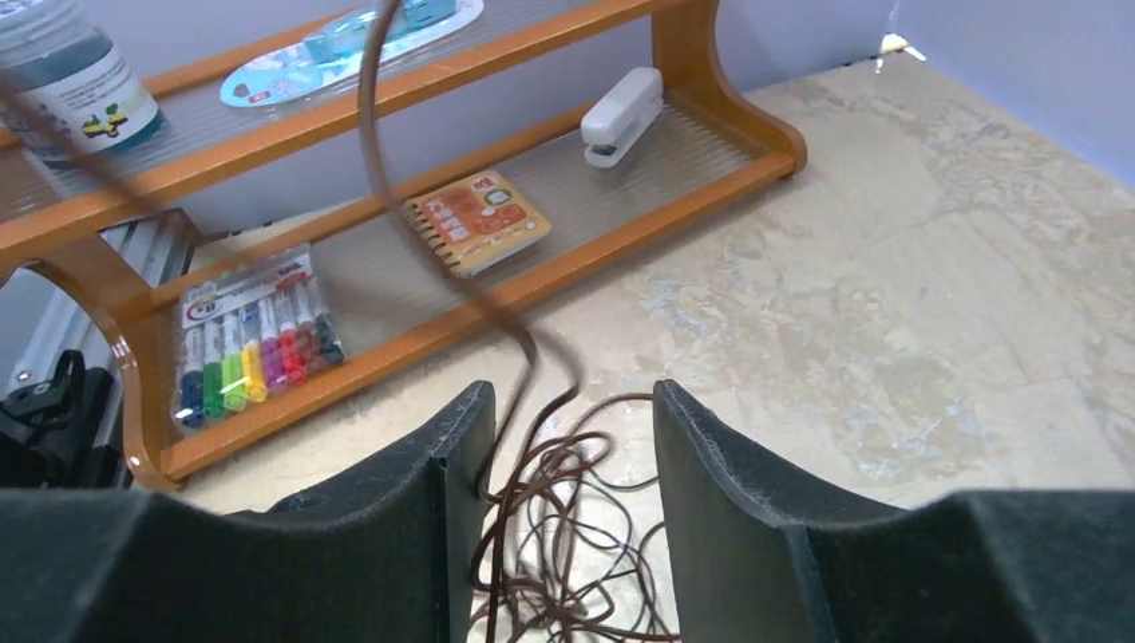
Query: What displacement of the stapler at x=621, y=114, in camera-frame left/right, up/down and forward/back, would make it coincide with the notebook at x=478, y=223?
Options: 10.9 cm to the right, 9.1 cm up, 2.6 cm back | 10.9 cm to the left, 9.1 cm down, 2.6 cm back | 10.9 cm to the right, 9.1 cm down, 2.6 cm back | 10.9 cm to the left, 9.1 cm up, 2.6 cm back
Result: 10.9 cm to the left, 9.1 cm down, 2.6 cm back
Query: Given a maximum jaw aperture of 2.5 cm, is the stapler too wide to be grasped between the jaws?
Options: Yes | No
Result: Yes
